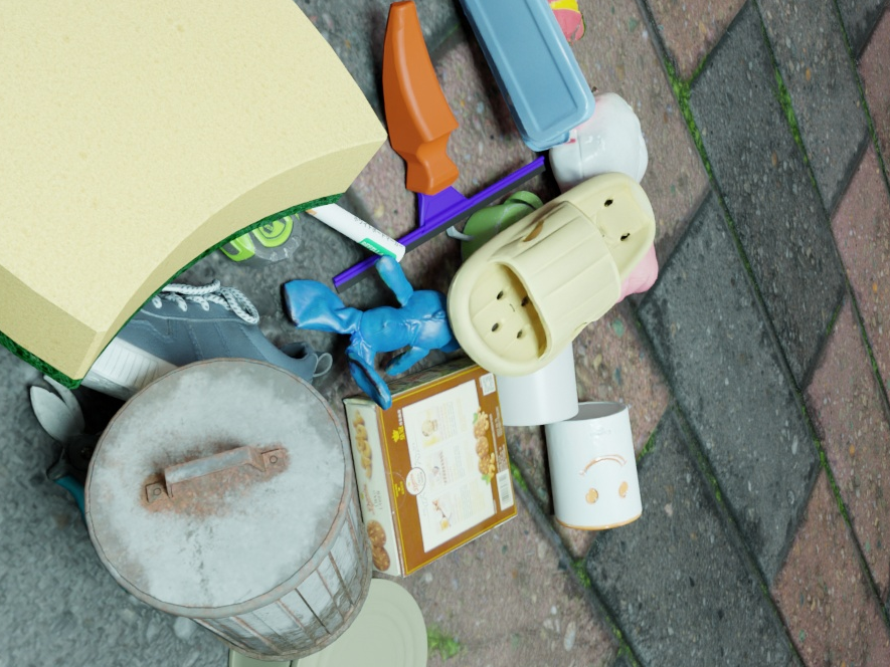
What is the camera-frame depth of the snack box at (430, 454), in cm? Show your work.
Edge pixels: (412, 375), (446, 554)
Actual span across the view ≈ 15.0 cm
Apparent span = √((446 − 412)² + (554 − 375)²) = 182 px
Focal length ≈ 920 px
Depth = focal length × actual span / apparent span = 920 × 15.0 / 182 = 75.8 cm
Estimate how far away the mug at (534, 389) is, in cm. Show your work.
Edge pixels: (497, 389), (576, 376)
Actual span across the view ≈ 7.2 cm
Apparent span = √((576 − 497)² + (389 − 376)²) = 80 px
Depth = focal length × actual span / apparent span = 920 × 7.2 / 80 = 82.8 cm
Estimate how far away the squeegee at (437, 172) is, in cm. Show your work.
Edge pixels: (411, 1), (337, 287)
Actual span across the view ≈ 23.6 cm
Apparent span = √((411 − 337)² + (287 − 1)²) = 295 px
Depth = focal length × actual span / apparent span = 920 × 23.6 / 295 = 73.6 cm
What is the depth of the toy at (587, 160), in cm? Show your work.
Edge pixels: (595, 94), (650, 288)
Actual span across the view ≈ 19.5 cm
Apparent span = √((650 − 595)² + (288 − 94)²) = 202 px
Depth = focal length × actual span / apparent span = 920 × 19.5 / 202 = 88.8 cm
